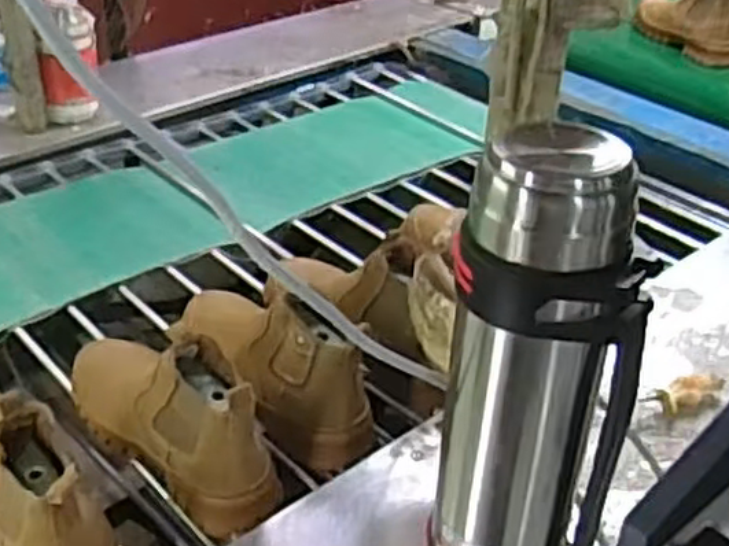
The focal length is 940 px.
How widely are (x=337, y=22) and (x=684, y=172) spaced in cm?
75.4

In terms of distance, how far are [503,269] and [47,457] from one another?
43.4 cm

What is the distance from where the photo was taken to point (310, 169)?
1.498 metres

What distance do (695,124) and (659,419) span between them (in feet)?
2.489

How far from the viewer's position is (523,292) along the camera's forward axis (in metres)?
0.605

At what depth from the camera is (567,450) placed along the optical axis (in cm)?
68.0

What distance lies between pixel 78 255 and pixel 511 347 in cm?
77.5

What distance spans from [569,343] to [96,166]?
103.8cm

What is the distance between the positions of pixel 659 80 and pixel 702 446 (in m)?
1.379

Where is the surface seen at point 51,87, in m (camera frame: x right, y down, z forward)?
(-0.489, -0.290, 1.453)

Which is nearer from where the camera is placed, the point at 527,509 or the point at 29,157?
the point at 527,509

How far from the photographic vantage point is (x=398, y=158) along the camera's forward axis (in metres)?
1.528

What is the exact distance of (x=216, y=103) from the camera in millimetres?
1640

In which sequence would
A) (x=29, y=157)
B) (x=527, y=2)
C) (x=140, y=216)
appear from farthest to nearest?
1. (x=29, y=157)
2. (x=140, y=216)
3. (x=527, y=2)

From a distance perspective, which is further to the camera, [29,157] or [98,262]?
[29,157]

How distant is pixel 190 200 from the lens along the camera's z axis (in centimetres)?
137.7

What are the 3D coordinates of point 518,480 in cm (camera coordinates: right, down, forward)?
(11.4, 15.5, 70.0)

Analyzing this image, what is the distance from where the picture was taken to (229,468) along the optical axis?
83.6 centimetres

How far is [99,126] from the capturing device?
1.517 meters

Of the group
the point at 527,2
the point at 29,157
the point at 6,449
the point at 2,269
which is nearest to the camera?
the point at 527,2

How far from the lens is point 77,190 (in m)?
1.407

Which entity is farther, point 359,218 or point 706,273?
point 359,218

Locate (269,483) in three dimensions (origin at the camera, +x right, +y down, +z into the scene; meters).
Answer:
(-0.091, 0.202, 0.894)
